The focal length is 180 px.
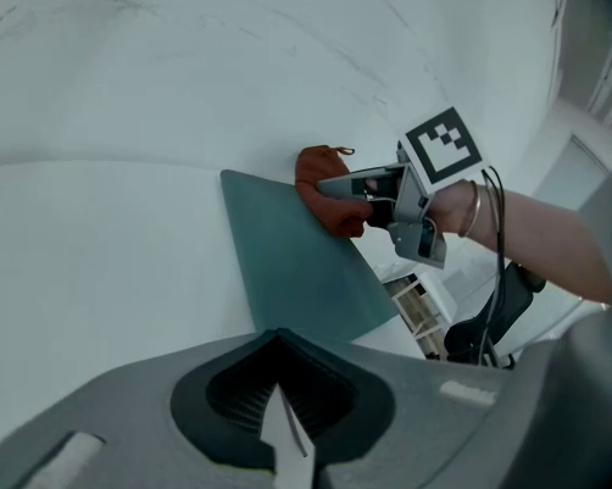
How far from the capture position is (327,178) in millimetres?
239

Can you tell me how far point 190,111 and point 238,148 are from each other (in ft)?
0.254

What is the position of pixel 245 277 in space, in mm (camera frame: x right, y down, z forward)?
(-46, 26, 136)

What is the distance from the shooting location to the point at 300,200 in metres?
0.244

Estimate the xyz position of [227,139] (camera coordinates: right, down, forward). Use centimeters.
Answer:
(-9.9, -13.7, 20.5)

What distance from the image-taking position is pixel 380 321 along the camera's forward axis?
0.608 ft

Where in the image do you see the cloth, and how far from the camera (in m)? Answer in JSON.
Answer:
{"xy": [315, 165], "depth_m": 0.244}

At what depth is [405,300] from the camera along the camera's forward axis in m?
1.590

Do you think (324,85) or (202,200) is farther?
(324,85)

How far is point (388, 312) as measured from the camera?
0.199 metres

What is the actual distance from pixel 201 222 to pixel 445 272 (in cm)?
184.6

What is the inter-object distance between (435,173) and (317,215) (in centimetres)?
13.9

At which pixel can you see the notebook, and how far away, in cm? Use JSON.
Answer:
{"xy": [295, 254], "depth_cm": 17.7}

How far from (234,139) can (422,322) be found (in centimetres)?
189.1

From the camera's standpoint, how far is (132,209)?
11.5 centimetres

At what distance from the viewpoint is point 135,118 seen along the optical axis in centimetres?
12.7

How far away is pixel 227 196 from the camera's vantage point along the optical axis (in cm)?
18.3

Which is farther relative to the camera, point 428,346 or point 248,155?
point 428,346

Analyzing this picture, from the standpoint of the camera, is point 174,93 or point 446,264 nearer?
point 174,93
